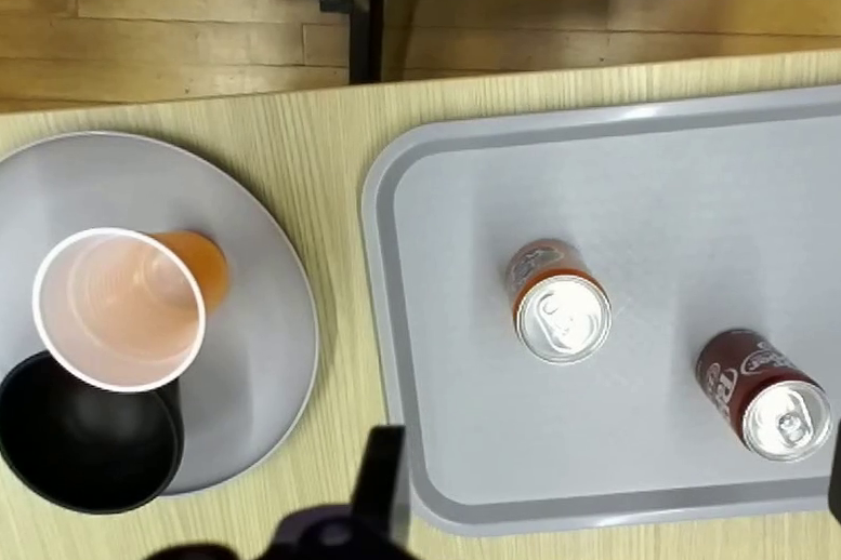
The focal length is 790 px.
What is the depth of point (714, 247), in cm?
54.3
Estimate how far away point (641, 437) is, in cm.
59.1
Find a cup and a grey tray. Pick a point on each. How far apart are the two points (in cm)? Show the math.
Cup: pixel (131, 288), depth: about 51.3 cm
Grey tray: pixel (775, 212), depth: about 53.5 cm
Difference in the image plane: about 42.8 cm
Depth difference = 53.5 - 51.3 = 2.2 cm
Straight-line distance = sqrt(difference in the image plane^2 + depth difference^2) = sqrt(42.8^2 + 2.2^2) = 42.9 cm
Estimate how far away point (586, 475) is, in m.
0.601
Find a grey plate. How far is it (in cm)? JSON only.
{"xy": [88, 180], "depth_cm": 52.8}
